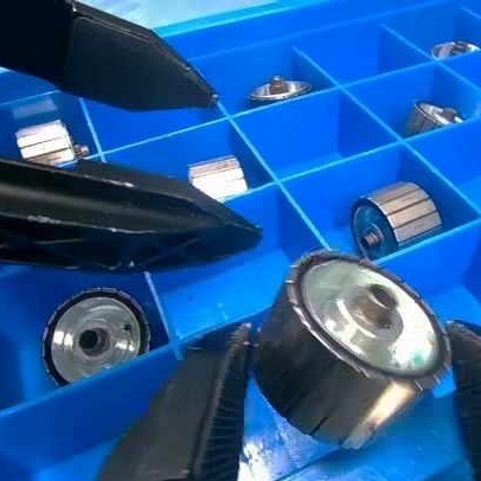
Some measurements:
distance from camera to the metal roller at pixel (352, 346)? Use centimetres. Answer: 8.4cm
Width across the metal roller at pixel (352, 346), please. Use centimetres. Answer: 3.9cm
